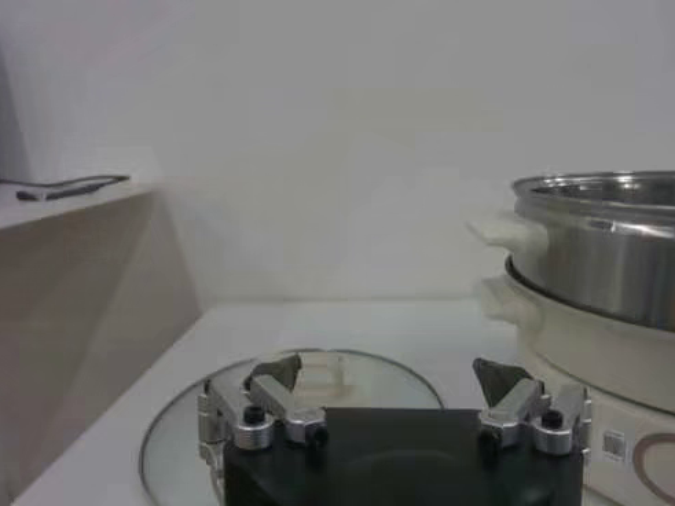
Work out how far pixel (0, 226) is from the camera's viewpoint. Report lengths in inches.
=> Approx. 18.3 inches
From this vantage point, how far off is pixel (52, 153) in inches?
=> Approx. 29.7 inches
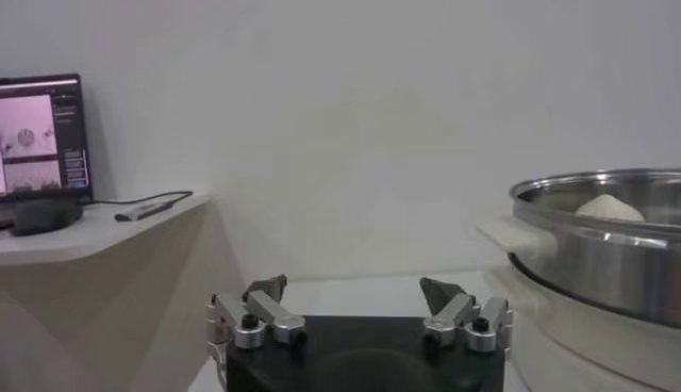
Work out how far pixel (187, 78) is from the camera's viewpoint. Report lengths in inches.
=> Approx. 27.1 inches
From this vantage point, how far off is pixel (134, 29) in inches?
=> Approx. 26.7 inches
